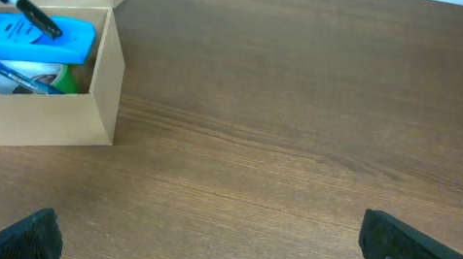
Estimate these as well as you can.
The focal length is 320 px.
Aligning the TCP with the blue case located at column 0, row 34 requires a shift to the left.
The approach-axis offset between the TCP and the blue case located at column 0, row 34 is 26.8 cm.
